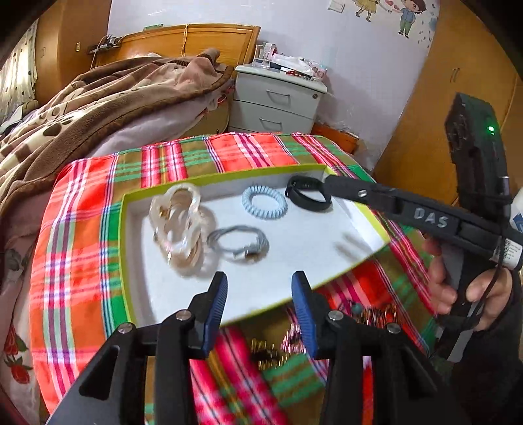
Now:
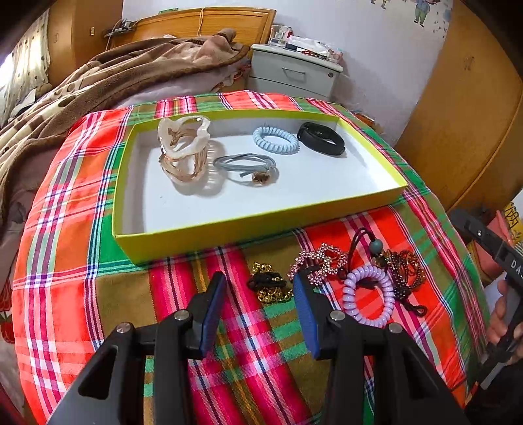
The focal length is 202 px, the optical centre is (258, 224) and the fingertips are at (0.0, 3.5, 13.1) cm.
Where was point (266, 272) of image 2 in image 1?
[263, 347]
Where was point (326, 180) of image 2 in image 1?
[313, 245]
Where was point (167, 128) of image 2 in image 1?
[159, 207]
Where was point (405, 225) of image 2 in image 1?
[387, 275]
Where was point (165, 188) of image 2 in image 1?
[165, 269]
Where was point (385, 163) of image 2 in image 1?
[370, 217]
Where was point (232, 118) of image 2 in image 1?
[221, 181]
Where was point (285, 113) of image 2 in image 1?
[272, 169]
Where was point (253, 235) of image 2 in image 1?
[250, 316]
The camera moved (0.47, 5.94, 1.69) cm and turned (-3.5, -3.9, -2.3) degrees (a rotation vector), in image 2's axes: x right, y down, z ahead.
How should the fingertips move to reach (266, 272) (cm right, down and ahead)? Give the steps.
In image 1: (263, 347)
Lens distortion: too large to triangulate
Depth ≈ 12.5 cm
Right of the camera = (x − centre x) × depth / focal length = (266 − 258) × 12.5 / 202 = 0.5 cm
Down from the camera = (y − centre y) × depth / focal length = (272 − 224) × 12.5 / 202 = 3.0 cm
From the fingertips = (right, down, depth) − fingertips = (0.5, 3.0, 12.5) − (0.0, 3.5, 13.1) = (0.5, -0.5, -0.6) cm
Between the fingers? yes
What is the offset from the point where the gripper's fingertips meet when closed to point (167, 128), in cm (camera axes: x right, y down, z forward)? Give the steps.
In image 1: (159, 207)
Lens distortion: too large to triangulate
Depth ≈ 15.4 cm
Right of the camera ≈ -8.2 cm
Down from the camera ≈ -8.8 cm
From the fingertips = (right, down, depth) − fingertips = (-8.2, -8.8, 15.4) − (0.0, 3.5, 13.1) = (-8.2, -12.3, 2.3) cm
Between the fingers? no
